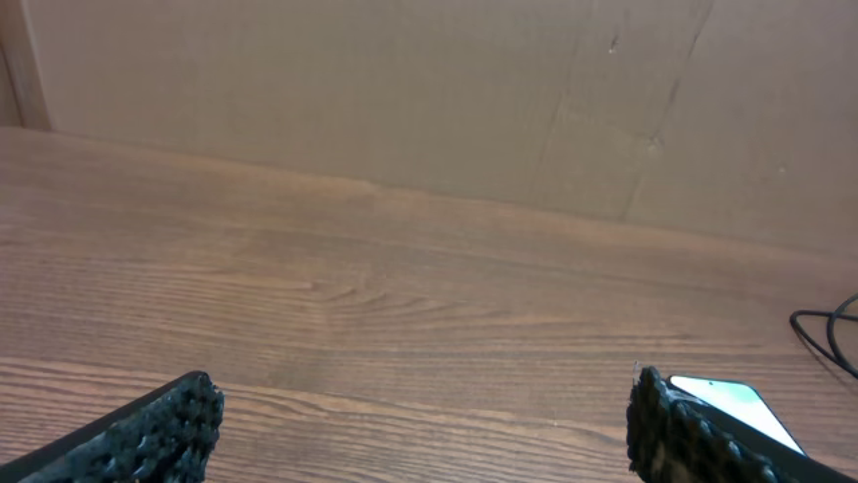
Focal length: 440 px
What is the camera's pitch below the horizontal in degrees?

Around 30 degrees.

